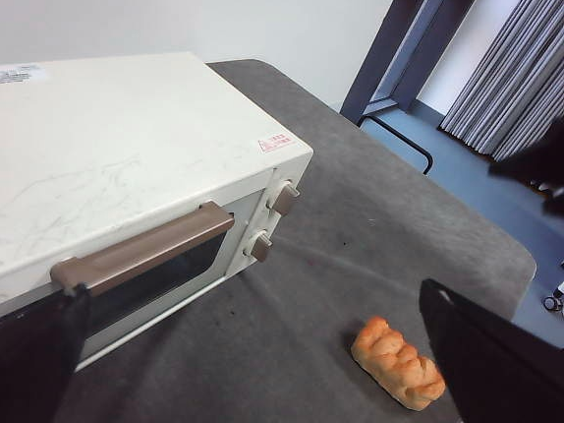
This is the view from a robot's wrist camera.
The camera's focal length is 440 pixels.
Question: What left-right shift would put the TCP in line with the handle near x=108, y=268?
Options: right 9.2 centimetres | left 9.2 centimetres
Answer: left 9.2 centimetres

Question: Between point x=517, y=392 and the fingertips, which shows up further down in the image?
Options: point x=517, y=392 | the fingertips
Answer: point x=517, y=392

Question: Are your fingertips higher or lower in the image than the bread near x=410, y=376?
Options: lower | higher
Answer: higher

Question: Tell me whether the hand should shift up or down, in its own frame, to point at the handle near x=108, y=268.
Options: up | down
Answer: down

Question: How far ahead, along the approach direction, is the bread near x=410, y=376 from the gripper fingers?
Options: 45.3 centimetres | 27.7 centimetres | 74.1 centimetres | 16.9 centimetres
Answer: 27.7 centimetres

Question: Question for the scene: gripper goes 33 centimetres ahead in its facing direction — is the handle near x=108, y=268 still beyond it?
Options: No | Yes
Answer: No

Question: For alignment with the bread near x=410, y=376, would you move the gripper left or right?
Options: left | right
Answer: right

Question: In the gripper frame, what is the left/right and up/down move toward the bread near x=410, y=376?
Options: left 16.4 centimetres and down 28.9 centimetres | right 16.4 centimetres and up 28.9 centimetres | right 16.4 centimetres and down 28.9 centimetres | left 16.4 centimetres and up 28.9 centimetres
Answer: right 16.4 centimetres and down 28.9 centimetres

